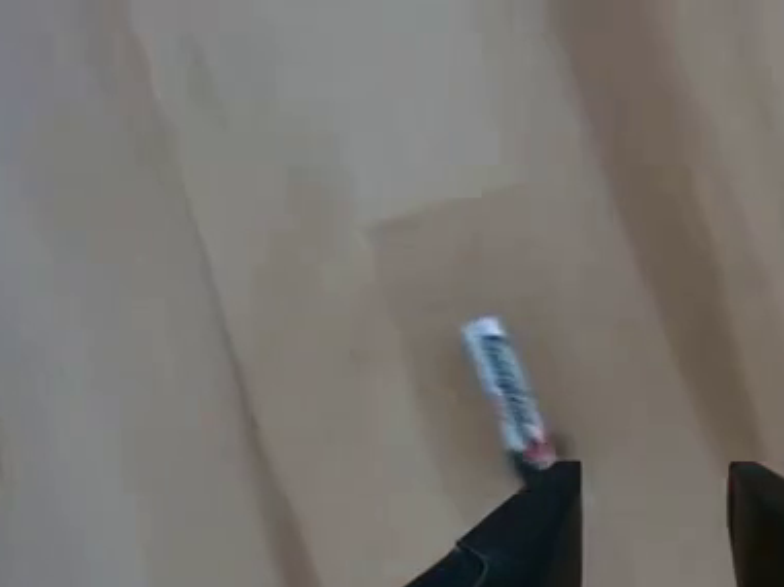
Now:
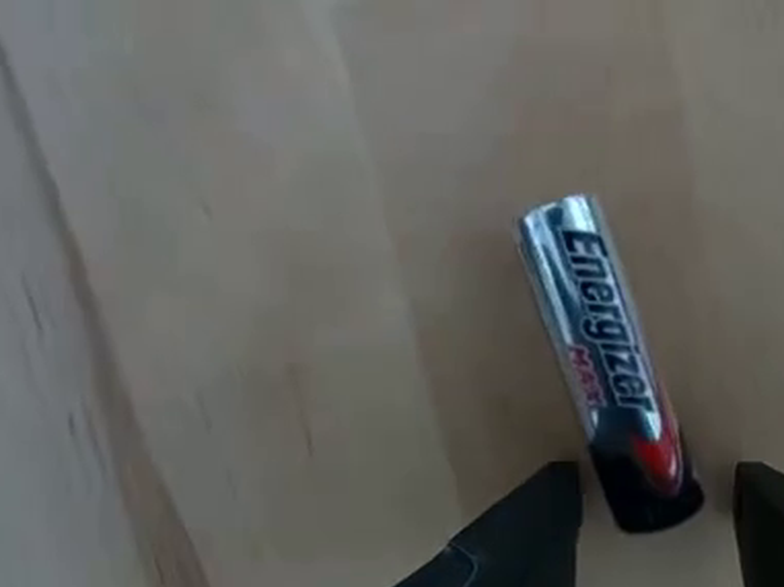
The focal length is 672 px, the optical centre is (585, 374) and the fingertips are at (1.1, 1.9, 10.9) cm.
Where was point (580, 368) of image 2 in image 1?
[498, 405]
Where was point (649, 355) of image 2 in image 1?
[531, 392]
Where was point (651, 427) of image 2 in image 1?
[536, 436]
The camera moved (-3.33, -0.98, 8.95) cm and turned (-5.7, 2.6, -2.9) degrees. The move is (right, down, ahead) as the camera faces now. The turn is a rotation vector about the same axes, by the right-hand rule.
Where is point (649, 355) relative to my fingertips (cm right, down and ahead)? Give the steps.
Match in image 1: (531, 392)
Lens distortion: small
Corrected for the turn = (531, 392) rotated by (5.7, -2.6, 2.9) degrees = (501, 321)
Parallax in x = 501 - 649 = -148 px
Pixels from centre = 501 - 585 = -84 px
Depth = (focal length × move right - pixels from centre × move ahead) / parallax = (672 × (-3.33) - (-84) × 8.95) / (-148) = (-2237.76 - (-751.8)) / (-148) = -1485.96 / (-148) = 10.0 cm
Right of the camera = (x - centre x) × depth / focal length = (649 - 585) × 10.0 / 672 = 1.0 cm
Down from the camera = (y - centre y) × depth / focal length = (355 - 374) × 10.0 / 672 = -0.3 cm
From the fingertips = (right, down, depth) - fingertips = (1.0, -0.3, 10.0) - (1.1, 1.9, 10.9) = (-0.1, -2.2, -0.9) cm
Between the fingers? no
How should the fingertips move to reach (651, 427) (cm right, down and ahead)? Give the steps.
Match in image 1: (536, 436)
Lens distortion: small
Corrected for the turn = (536, 436) rotated by (5.7, -2.6, 2.9) degrees = (504, 366)
Parallax in x = 504 - 651 = -147 px
Pixels from centre = 504 - 585 = -81 px
Depth = (focal length × move right - pixels from centre × move ahead) / parallax = (672 × (-3.33) - (-81) × 8.95) / (-147) = (-2237.76 - (-724.95)) / (-147) = -1512.81 / (-147) = 10.3 cm
Right of the camera = (x - centre x) × depth / focal length = (651 - 585) × 10.3 / 672 = 1.0 cm
Down from the camera = (y - centre y) × depth / focal length = (427 - 374) × 10.3 / 672 = 0.8 cm
From the fingertips = (right, down, depth) - fingertips = (1.0, 0.8, 10.3) - (1.1, 1.9, 10.9) = (-0.1, -1.1, -0.6) cm
Between the fingers? maybe
